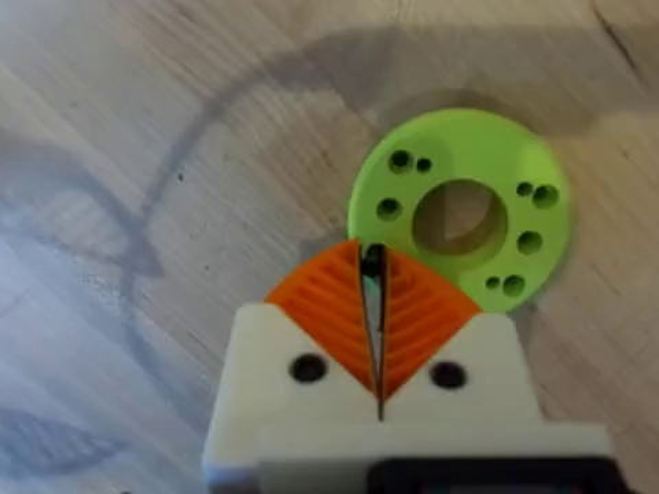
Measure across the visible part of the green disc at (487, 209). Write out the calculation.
Actual size ≈ 8.5 cm
Opposite edges: (375, 148), (563, 251)
Size in the image = sqrt((563 - 375)^2 + (251 - 148)^2) = 214 px
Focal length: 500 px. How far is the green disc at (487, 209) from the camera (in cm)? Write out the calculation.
Distance = focal length * actual size / size in the image = 500 * 8.5 / 214 = 19.9 cm
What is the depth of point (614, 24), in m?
0.19
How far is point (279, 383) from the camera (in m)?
0.14
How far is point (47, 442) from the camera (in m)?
0.26
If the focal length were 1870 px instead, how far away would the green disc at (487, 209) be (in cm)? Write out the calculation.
Distance = focal length * actual size / size in the image = 1870 * 8.5 / 214 = 74.3 cm
